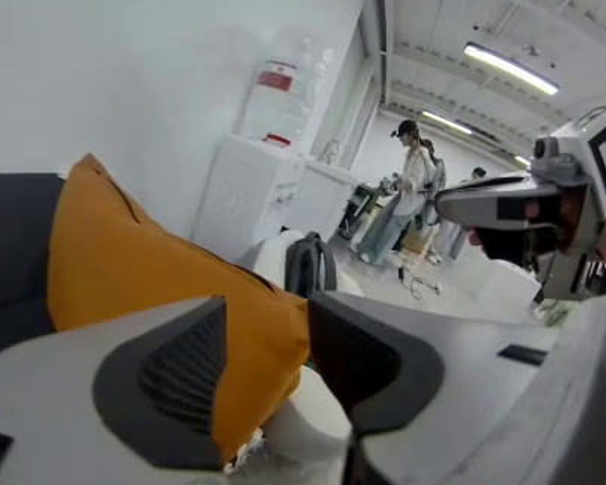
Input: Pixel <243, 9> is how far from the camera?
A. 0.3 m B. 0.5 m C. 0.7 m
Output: B
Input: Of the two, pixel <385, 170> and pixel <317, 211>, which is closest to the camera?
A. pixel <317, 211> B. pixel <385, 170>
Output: A
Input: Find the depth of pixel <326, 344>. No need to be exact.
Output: 0.1 m
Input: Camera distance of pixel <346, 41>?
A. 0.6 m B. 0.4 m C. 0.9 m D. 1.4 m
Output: D
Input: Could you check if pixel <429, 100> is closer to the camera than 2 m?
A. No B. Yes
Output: A
